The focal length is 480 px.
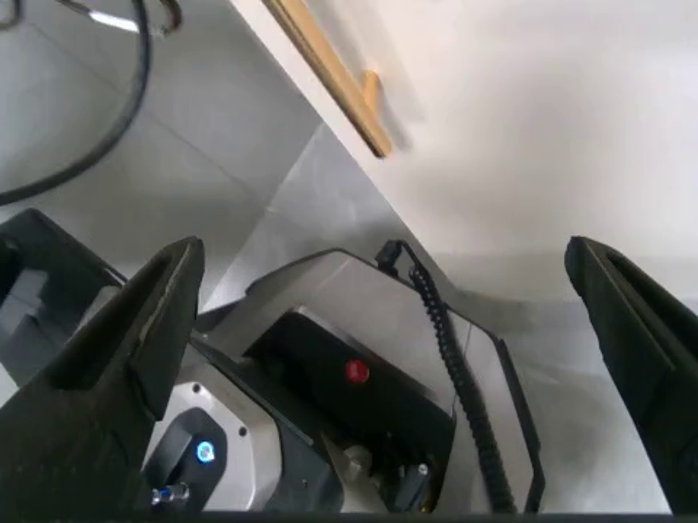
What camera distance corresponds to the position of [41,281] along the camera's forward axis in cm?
66.0

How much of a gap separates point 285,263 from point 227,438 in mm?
594

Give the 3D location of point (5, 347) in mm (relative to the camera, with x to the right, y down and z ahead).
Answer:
(-460, 116, 642)

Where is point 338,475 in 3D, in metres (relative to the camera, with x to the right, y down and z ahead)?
(-0.009, 0.181, 0.403)

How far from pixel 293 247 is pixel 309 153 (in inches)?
8.22

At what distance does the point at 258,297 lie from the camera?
884 mm

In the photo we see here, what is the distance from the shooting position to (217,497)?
1.424 feet

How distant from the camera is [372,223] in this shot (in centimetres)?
92.5

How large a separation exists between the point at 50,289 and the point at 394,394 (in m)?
0.49

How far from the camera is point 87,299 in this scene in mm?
637

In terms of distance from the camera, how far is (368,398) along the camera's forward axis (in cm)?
66.2

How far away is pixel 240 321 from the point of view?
0.86 m

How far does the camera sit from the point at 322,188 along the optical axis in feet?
3.29

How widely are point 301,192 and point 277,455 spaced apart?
2.225 ft

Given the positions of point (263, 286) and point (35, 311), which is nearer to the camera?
point (35, 311)

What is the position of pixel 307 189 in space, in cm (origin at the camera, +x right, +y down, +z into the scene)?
(-8.7, -15.3, 102.1)

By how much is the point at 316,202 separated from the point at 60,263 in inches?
19.35

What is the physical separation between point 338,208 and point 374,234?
10.6 centimetres

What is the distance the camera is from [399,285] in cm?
78.9
